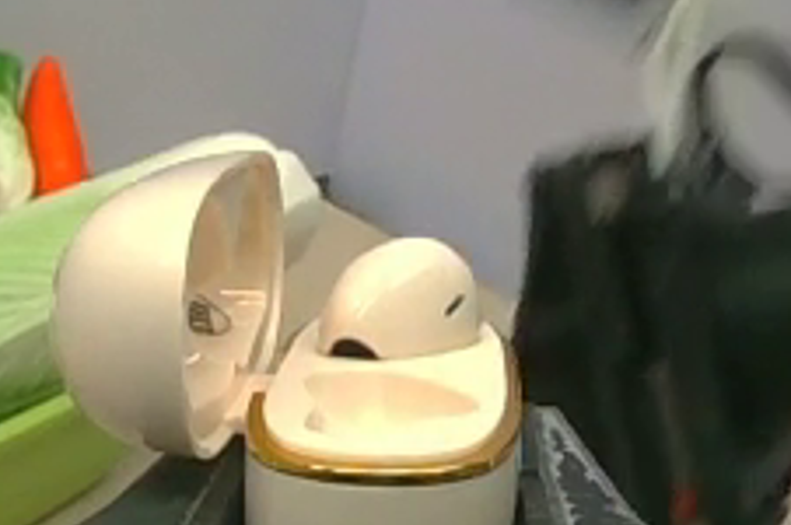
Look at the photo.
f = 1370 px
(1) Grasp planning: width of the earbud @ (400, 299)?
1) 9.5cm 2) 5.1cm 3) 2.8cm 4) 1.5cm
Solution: 4) 1.5cm
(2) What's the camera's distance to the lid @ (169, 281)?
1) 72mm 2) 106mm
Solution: 2) 106mm
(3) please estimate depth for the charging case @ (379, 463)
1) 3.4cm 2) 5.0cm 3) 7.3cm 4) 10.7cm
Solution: 4) 10.7cm
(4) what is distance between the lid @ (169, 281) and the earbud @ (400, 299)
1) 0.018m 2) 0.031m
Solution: 2) 0.031m
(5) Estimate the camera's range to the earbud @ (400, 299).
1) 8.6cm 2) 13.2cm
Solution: 2) 13.2cm
